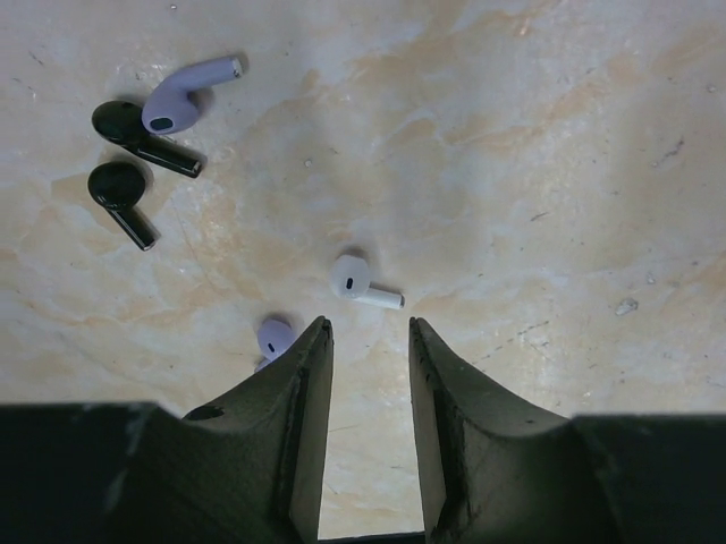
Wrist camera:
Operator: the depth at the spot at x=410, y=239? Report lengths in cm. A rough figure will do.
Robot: About 16 centimetres.
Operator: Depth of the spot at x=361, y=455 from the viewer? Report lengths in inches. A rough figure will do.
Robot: About 9 inches.
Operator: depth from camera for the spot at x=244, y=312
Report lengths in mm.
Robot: About 182 millimetres.
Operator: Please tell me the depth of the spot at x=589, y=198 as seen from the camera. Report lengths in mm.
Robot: About 156 millimetres.
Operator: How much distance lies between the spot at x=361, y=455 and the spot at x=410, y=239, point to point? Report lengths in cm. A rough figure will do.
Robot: About 13 centimetres.
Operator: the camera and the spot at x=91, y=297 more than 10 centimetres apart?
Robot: Yes.
